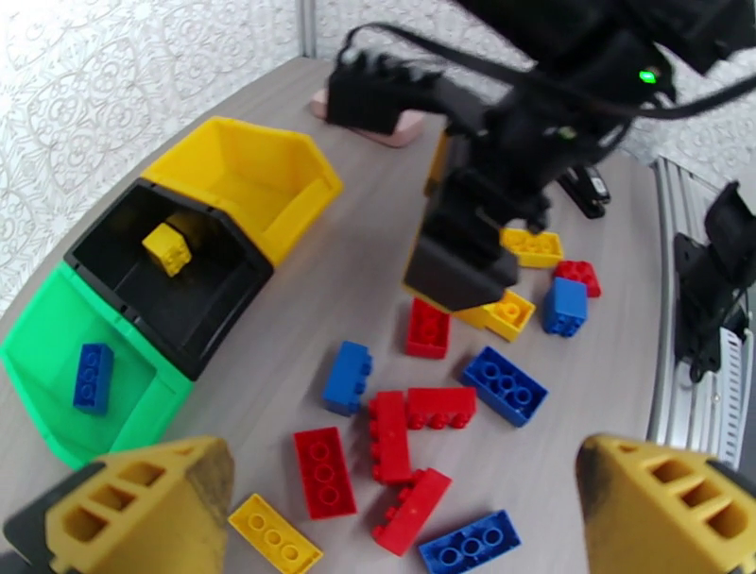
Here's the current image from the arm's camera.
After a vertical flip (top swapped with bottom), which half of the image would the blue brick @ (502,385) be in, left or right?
right

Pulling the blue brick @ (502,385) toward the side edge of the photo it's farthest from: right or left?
left

